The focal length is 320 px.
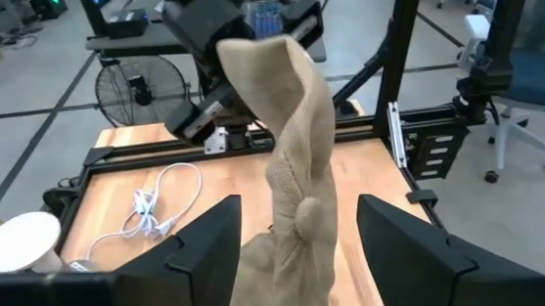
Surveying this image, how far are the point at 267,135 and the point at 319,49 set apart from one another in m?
0.44

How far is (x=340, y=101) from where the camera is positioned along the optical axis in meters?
0.73

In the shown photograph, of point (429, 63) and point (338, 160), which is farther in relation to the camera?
point (429, 63)

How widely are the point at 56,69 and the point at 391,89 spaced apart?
349.0 cm

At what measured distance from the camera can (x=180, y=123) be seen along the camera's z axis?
285mm

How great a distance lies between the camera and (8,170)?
6.700 feet

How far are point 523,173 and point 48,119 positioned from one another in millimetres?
3235

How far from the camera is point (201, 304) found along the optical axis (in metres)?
0.07

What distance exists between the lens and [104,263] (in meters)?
0.59

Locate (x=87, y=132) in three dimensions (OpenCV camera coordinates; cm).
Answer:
(-137.9, -15.3, 232.9)

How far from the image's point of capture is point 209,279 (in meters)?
0.07

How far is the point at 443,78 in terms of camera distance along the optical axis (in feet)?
8.23

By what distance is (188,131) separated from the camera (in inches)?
11.64

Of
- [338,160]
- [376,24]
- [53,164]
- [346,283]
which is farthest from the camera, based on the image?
[376,24]

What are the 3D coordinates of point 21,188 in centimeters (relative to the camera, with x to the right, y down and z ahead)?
(-155.0, 21.7, 191.5)

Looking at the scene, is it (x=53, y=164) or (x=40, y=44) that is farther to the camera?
(x=40, y=44)

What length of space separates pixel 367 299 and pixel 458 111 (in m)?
0.57

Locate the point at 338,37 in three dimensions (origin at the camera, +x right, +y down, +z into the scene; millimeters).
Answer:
(658, -1162, 3177)

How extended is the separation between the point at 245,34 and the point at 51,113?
9.432 ft

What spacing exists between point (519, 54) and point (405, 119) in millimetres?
1373

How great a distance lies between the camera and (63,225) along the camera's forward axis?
2.121ft

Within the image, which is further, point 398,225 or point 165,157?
point 165,157

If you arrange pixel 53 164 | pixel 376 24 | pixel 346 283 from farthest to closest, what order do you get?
1. pixel 376 24
2. pixel 53 164
3. pixel 346 283
